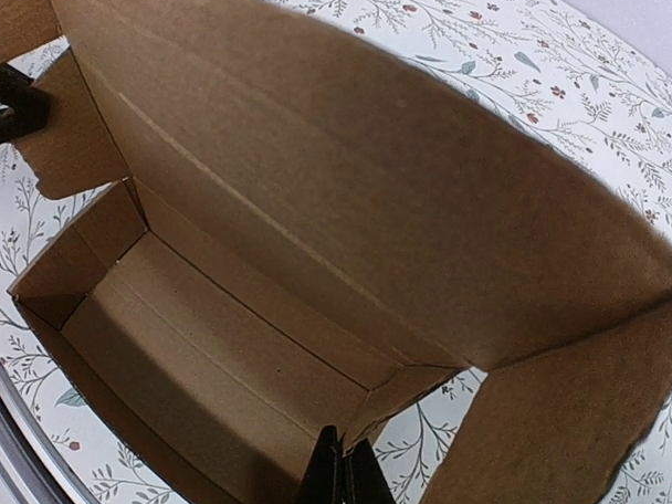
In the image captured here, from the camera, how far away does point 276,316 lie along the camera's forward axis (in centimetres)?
20.0

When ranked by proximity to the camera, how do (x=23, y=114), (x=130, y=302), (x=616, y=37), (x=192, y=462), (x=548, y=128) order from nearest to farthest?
(x=23, y=114), (x=192, y=462), (x=130, y=302), (x=548, y=128), (x=616, y=37)

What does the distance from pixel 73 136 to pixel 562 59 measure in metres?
0.43

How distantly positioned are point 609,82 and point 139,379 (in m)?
0.50

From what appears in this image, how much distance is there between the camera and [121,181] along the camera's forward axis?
0.582 ft

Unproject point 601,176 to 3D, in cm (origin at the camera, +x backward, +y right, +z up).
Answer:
(-25.6, 22.2, 6.2)

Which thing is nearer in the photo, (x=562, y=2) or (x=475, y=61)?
(x=475, y=61)

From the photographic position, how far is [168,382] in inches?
7.20

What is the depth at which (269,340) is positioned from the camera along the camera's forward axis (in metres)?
0.20

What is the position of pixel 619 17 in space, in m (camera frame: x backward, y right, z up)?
(-0.338, 0.383, 0.315)

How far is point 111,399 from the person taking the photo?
166 mm

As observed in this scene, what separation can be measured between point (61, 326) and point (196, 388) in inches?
3.83

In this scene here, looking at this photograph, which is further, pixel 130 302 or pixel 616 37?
pixel 616 37

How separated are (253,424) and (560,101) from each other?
14.04 inches

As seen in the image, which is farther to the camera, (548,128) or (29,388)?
(548,128)

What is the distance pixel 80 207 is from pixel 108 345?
0.11 m

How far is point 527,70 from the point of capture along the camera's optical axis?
0.30 meters

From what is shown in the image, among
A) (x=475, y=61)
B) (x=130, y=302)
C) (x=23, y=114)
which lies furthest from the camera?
(x=475, y=61)

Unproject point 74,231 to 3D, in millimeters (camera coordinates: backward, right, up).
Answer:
(-168, -140, 10)

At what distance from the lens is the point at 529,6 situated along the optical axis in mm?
355

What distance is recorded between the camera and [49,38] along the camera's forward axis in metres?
0.10

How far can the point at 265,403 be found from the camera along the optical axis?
184 millimetres

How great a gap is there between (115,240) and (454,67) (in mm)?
297
